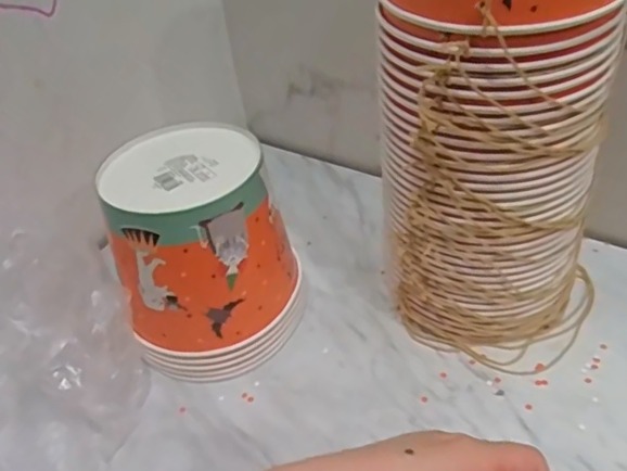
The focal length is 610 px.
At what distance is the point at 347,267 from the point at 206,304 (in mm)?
180

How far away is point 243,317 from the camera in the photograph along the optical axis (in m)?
0.490

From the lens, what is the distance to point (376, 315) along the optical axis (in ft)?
1.831

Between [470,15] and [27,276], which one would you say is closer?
[470,15]

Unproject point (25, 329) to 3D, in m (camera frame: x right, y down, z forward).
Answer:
(-0.210, 0.068, 0.442)

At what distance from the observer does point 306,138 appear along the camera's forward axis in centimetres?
75.4

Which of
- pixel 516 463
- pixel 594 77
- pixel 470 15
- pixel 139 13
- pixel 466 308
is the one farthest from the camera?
pixel 139 13

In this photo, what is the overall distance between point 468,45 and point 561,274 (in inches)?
8.84

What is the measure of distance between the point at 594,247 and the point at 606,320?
0.098 m

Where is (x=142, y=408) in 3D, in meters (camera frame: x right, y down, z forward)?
(-0.141, 0.142, 0.500)

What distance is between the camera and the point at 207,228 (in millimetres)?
439

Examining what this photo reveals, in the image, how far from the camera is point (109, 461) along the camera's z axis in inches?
18.57

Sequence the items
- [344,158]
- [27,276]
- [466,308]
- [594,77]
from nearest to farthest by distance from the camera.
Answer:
[594,77] → [27,276] → [466,308] → [344,158]

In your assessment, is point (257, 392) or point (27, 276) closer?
point (27, 276)

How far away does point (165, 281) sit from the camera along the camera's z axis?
0.458m

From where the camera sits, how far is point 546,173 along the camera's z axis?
0.419 m

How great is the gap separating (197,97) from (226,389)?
1.208 feet

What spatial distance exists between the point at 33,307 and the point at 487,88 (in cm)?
34.9

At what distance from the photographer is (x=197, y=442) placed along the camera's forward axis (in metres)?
0.480

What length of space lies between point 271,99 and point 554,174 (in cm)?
41.6

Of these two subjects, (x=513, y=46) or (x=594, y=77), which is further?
(x=594, y=77)

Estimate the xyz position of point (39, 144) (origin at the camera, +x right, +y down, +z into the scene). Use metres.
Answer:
(-0.265, -0.088, 0.588)

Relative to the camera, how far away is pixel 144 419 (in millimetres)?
496
